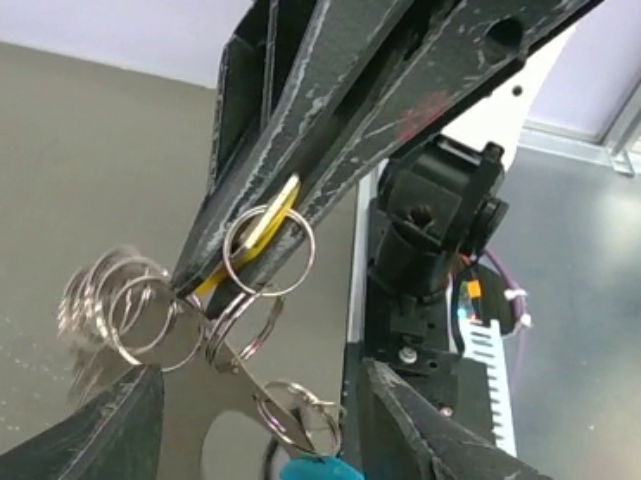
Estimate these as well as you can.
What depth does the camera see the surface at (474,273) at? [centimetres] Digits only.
61.3
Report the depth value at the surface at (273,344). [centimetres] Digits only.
51.2
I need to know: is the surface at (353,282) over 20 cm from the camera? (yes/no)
Yes
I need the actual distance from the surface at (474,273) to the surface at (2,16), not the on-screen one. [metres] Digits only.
0.603
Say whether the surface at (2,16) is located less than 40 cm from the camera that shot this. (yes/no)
No
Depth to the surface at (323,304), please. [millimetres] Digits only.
556
